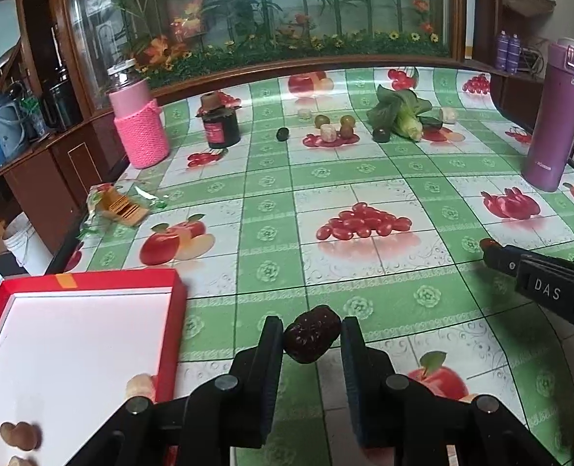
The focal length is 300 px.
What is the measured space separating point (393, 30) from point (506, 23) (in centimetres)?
63.7

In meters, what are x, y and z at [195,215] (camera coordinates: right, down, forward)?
(-0.107, -0.021, 0.341)

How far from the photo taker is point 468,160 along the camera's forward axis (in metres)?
0.37

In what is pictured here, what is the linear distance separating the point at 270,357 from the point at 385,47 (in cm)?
146.8

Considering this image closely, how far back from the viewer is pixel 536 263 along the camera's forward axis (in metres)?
0.12

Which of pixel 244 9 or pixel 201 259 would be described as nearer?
pixel 201 259

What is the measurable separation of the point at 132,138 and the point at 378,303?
1.437 ft

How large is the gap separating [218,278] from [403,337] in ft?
0.54

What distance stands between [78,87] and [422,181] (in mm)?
1471

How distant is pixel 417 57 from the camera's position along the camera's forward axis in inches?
44.90

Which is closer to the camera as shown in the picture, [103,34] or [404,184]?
[404,184]

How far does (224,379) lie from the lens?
0.08m

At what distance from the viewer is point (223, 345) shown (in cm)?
21.1

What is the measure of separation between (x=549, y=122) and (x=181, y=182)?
0.51 metres

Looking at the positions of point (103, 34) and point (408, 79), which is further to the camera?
point (103, 34)

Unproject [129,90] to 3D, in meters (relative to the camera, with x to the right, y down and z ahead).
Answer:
(-0.248, -0.223, 0.384)

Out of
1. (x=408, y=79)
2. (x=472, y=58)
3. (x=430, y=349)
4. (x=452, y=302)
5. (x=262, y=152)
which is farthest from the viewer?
(x=472, y=58)

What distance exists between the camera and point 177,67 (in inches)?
44.24

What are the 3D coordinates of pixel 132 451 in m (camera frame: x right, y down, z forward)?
(-0.037, 0.050, 0.049)

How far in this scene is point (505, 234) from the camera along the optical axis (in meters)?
0.25

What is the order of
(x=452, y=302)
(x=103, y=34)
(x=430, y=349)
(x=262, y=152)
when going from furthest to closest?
(x=103, y=34), (x=262, y=152), (x=452, y=302), (x=430, y=349)

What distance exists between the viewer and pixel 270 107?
56.4 cm

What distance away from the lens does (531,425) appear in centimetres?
11.8
